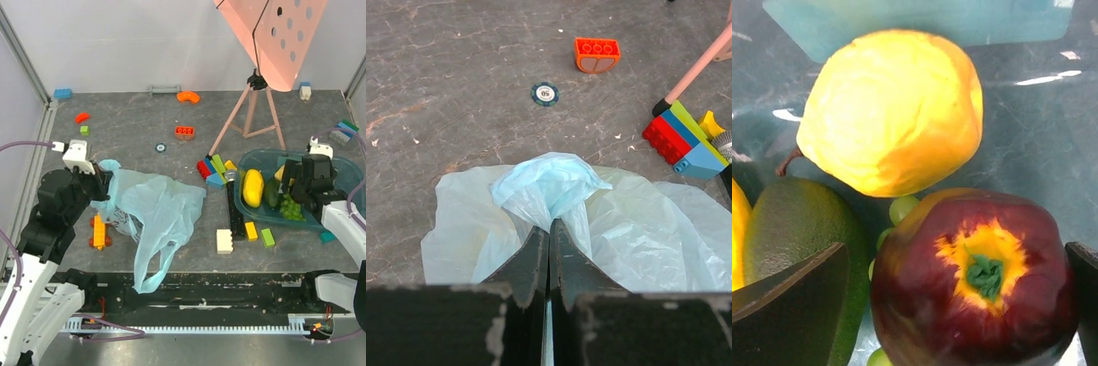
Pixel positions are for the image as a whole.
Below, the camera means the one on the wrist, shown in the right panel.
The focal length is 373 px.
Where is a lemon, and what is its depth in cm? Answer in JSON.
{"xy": [893, 112], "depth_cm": 14.1}
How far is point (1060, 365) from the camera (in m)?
0.223
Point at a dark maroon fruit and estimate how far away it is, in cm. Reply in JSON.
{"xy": [975, 293], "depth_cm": 10.0}
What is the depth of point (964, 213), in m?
0.109
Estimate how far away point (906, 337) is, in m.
0.108
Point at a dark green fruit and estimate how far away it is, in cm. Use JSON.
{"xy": [798, 232], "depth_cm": 16.1}
